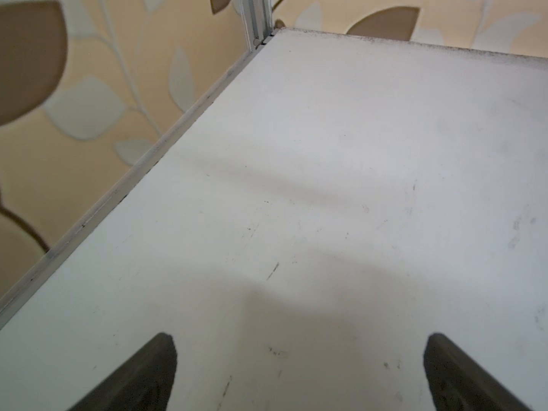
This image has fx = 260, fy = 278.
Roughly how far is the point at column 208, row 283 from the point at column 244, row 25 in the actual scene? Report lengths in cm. approximately 40.8 cm
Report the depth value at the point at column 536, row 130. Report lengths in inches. approximately 8.2 in
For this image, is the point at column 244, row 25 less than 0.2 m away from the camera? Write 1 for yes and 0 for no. 0
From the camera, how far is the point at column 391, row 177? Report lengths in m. approximately 0.202 m
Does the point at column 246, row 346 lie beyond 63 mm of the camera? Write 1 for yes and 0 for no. 1
